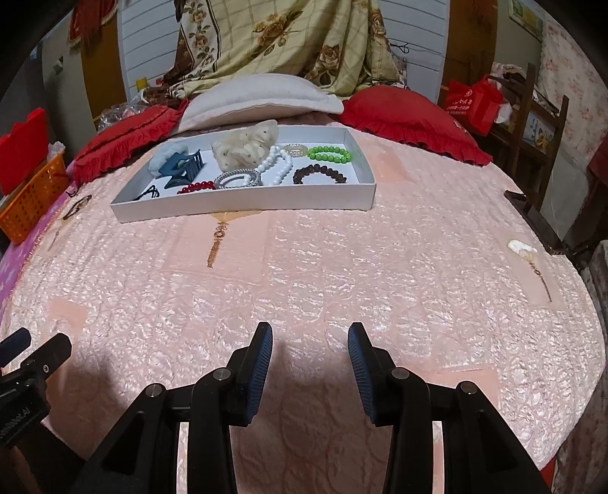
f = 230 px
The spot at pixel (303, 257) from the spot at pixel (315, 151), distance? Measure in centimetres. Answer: Around 21.6 cm.
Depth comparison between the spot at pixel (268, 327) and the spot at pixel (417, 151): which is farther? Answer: The spot at pixel (417, 151).
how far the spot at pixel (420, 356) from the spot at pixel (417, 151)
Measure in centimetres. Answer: Around 40.4 cm.
